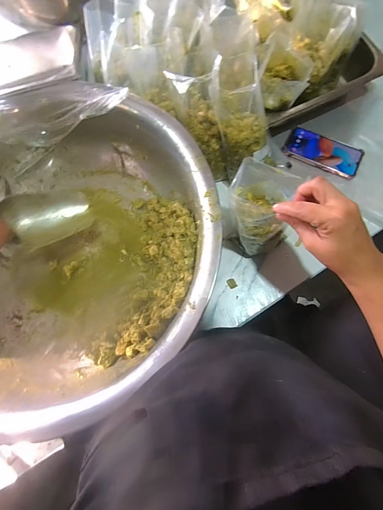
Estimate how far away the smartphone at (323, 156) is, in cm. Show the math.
Edge pixels: (285, 140), (359, 167)
True size across the line of sight ≈ 17.4 cm
Size in the image = √((359 - 285)² + (167 - 140)²) = 79 px
Focal length ≈ 270 px
Distance from the camera = focal length · true size / size in the image = 270 · 17.4 / 79 = 59.5 cm
